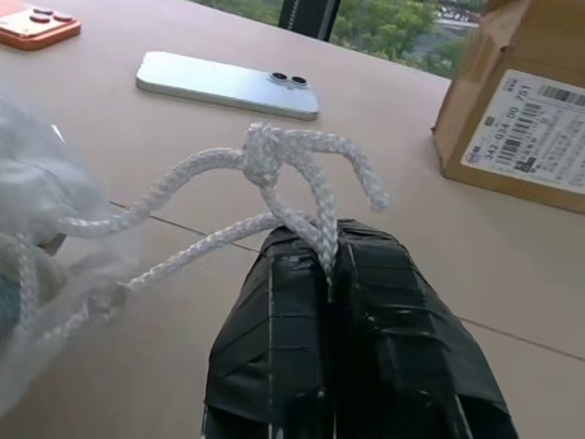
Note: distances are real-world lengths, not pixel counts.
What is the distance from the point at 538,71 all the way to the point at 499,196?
0.092m

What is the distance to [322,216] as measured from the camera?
8.3 centimetres

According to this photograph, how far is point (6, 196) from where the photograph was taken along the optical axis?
0.338 feet

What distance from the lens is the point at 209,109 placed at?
360 millimetres

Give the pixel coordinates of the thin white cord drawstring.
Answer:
[285, 170]

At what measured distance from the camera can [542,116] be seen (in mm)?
338

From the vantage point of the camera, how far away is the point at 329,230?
0.081 meters

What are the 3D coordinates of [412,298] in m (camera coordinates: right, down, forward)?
(0.016, 0.011, 0.069)

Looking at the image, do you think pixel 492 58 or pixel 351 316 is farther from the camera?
pixel 492 58

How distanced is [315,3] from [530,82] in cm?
84.2

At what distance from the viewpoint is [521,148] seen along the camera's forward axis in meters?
0.352

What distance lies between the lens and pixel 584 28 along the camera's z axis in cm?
30.4

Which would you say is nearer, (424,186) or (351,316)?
(351,316)

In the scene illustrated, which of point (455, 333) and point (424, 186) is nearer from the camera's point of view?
point (455, 333)

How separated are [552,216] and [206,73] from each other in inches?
11.13

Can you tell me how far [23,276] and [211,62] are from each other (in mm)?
358

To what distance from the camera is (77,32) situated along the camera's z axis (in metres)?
0.412

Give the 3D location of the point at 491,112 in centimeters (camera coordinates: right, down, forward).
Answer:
(13.4, -7.3, 34.1)
